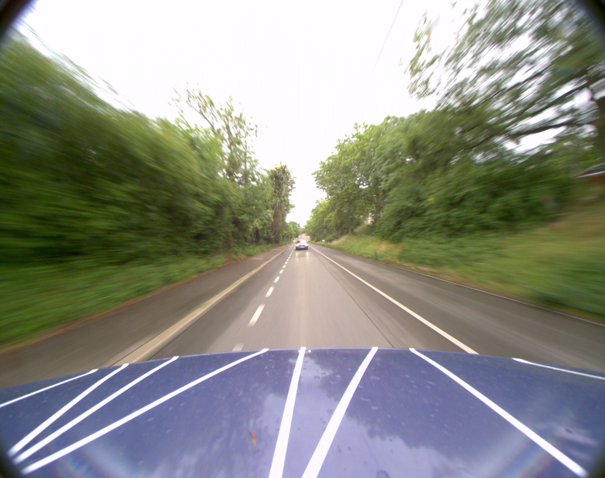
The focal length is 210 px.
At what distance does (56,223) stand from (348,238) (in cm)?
3287

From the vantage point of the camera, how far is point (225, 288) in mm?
7037

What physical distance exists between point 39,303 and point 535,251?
12781 mm

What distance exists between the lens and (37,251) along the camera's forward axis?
12.8ft

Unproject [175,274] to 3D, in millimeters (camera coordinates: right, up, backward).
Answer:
(-4258, -1099, -7063)

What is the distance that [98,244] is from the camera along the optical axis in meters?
4.84

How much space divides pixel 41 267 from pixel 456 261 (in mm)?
12639

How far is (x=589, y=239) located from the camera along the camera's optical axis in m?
6.27

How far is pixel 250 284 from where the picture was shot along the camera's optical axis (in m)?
8.11

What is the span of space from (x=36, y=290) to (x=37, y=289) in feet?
0.30

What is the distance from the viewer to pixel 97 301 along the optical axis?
4283 millimetres

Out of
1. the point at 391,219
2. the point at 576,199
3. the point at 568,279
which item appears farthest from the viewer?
the point at 391,219

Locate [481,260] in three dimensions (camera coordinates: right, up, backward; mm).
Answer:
(6584, -715, -7858)

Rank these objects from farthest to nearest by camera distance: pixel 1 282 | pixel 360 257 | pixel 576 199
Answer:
pixel 360 257 → pixel 576 199 → pixel 1 282

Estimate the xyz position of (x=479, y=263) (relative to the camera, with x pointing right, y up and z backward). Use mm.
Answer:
(6536, -833, -7896)

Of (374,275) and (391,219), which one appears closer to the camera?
(374,275)

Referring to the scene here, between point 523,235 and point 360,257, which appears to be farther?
point 360,257

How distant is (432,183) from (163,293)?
14.1 m

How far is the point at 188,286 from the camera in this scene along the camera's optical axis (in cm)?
701

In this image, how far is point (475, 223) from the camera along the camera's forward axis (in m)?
9.31

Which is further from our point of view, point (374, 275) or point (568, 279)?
point (374, 275)

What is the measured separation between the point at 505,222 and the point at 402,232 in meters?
5.89

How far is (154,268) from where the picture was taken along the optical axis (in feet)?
22.6
